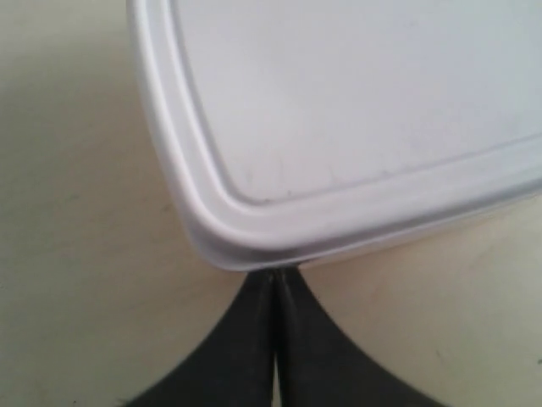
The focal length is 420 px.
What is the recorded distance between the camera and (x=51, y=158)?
18.5cm

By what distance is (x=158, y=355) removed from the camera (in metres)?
0.155

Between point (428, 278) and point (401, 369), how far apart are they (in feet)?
0.122

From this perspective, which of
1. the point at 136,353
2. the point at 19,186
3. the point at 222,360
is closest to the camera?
the point at 222,360

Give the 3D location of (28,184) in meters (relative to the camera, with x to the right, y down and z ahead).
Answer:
(-0.103, 0.000, 0.180)

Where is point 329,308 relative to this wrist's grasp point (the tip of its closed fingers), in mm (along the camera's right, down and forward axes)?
(22, 17, 46)

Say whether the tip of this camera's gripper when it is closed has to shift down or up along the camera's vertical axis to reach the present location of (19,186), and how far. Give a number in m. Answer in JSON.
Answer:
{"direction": "up", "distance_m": 0.031}

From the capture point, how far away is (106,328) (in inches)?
6.23

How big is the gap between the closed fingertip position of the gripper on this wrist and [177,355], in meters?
0.060

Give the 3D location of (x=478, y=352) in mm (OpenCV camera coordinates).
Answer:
(80, 64, 162)

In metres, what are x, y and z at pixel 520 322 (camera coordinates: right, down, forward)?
(0.100, 0.055, 0.167)

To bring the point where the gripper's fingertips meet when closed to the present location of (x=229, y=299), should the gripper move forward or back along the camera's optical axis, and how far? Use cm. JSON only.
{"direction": "forward", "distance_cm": 4.5}

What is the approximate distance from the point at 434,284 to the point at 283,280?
0.311 ft

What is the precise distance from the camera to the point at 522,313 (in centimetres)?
16.8

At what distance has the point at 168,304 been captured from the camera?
163 mm

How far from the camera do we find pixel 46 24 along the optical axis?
21.4 centimetres

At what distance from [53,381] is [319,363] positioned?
124mm

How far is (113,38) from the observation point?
0.212 meters

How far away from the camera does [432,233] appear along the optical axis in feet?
0.589

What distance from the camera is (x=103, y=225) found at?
0.174 meters

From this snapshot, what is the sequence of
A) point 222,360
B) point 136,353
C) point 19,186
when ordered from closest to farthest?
point 222,360 < point 136,353 < point 19,186

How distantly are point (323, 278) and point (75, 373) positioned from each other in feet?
0.322

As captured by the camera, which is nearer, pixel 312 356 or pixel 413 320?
pixel 312 356

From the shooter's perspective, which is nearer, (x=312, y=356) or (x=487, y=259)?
(x=312, y=356)

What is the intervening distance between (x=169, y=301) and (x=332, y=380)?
11.1 centimetres

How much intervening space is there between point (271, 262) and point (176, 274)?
0.215ft

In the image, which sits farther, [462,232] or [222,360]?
[462,232]
